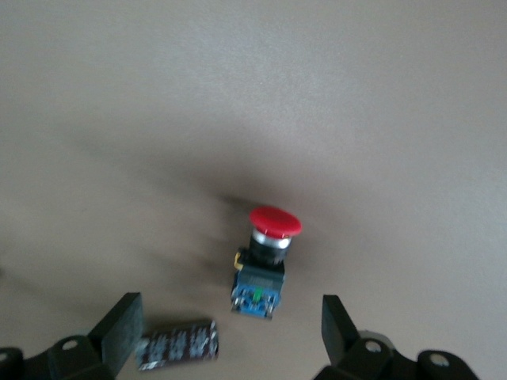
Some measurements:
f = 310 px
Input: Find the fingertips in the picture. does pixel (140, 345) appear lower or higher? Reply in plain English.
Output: Pixel (140, 345) is lower in the picture.
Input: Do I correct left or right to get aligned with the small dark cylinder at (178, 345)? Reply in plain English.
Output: The small dark cylinder at (178, 345) lies to the gripper's left.
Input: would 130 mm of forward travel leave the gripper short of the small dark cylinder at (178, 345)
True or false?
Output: False
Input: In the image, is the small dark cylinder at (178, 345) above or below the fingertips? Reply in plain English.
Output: In the image, the small dark cylinder at (178, 345) is below the fingertips.
